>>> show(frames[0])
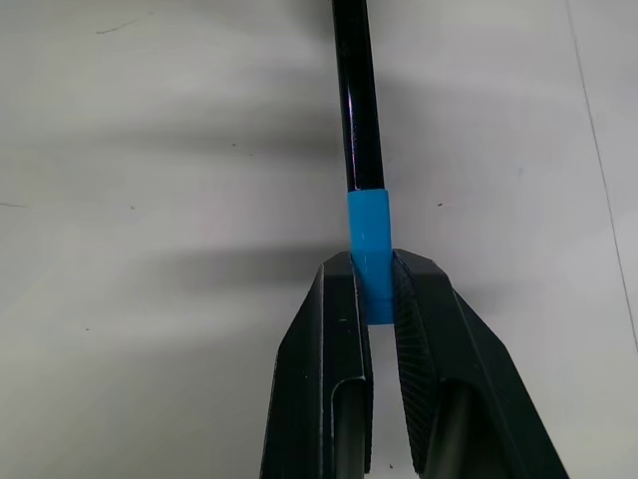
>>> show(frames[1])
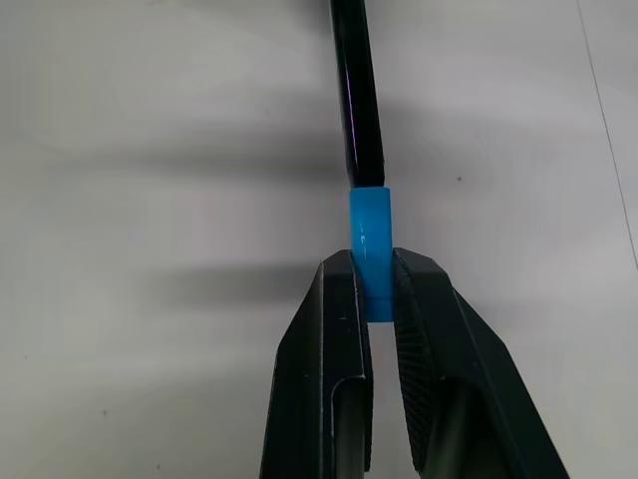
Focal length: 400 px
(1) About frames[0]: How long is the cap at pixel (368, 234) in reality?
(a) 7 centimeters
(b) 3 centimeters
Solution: b
